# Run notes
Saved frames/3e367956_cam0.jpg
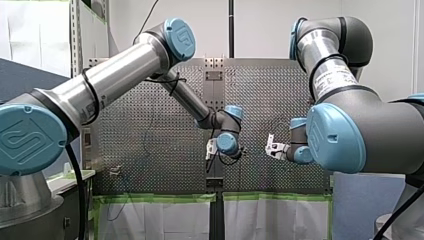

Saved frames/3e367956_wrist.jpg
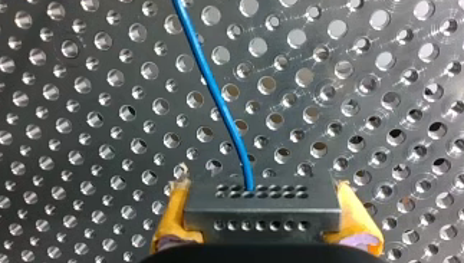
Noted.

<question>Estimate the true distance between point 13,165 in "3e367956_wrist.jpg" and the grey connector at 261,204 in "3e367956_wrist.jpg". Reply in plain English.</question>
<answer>About 8.4 inches apart.</answer>
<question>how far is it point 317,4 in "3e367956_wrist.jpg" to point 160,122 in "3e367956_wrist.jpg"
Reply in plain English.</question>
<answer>Approximately 4.1 inches.</answer>
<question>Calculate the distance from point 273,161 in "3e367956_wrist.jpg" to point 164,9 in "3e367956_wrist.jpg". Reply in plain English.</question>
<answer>Looks like 3.9 inches.</answer>
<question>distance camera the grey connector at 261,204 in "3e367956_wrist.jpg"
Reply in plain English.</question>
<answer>About 4.4 inches from the camera.</answer>
